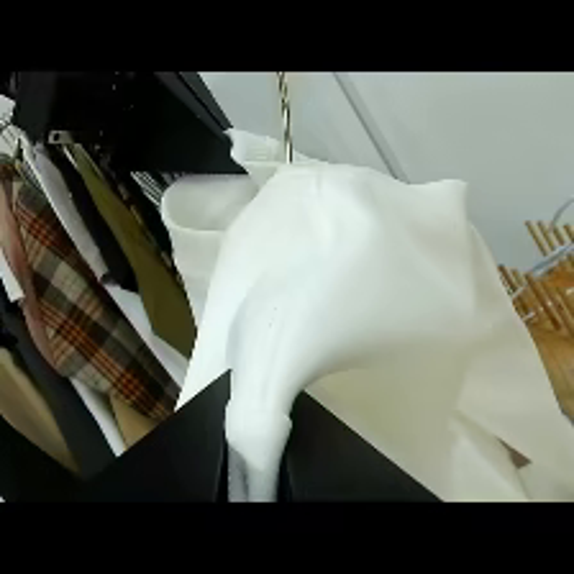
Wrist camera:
In this picture, how far from the camera is the point at 121,262?
Options: 37cm | 183cm | 108cm | 63cm

108cm

Work out how far the point at 60,377 is from the camera's viewpoint.
Options: 172cm | 117cm

117cm

What's the camera depth reading for the point at 172,272?
Options: 440cm | 222cm | 112cm | 871cm

112cm

what is distance between the point at 157,408 and the point at 19,265
Options: 39cm | 26cm

39cm

Camera distance of the point at 62,388?
Options: 80cm | 117cm

117cm

Where along the depth axis is the point at 19,265, counting from the camera?
Options: 114cm | 79cm

114cm

How far does the camera sit from the point at 157,408?
Options: 117cm | 535cm | 250cm | 1143cm

117cm

